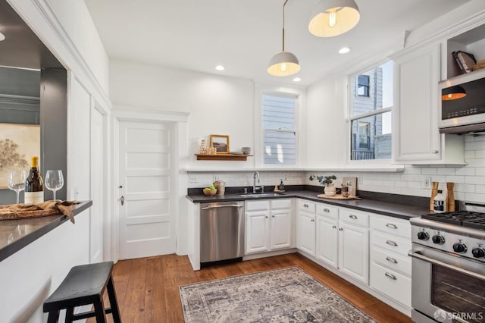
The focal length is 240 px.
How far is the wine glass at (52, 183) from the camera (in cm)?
151.4
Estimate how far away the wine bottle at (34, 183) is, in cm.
145.6
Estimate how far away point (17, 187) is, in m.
1.372
